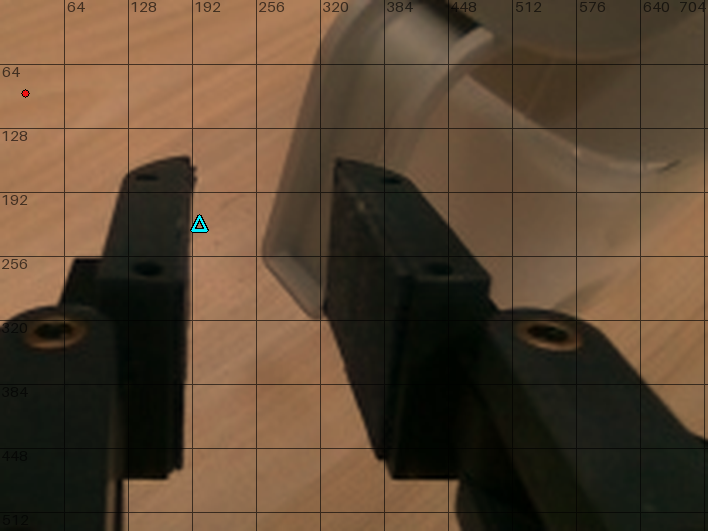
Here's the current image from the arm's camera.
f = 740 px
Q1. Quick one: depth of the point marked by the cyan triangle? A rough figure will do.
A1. about 0.20 meters

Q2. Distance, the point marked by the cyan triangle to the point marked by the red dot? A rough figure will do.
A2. about 0.07 meters

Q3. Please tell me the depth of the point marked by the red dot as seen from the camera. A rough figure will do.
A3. about 0.21 meters

